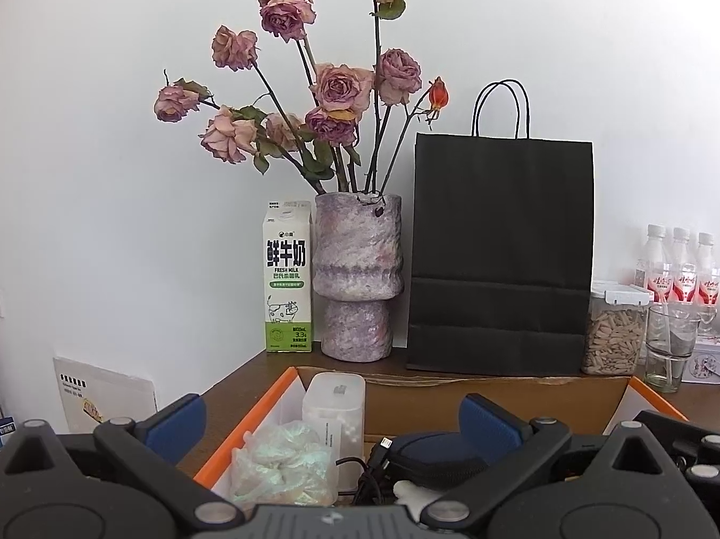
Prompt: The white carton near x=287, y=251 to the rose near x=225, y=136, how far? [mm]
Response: roughly 204 millimetres

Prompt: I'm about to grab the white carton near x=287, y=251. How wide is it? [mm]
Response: About 70 millimetres.

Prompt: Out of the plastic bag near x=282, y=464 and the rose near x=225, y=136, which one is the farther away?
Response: That's the rose.

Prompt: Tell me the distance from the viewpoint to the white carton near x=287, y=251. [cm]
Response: Close to 59.4 centimetres.

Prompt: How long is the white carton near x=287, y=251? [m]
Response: I'd guess 0.234 metres.

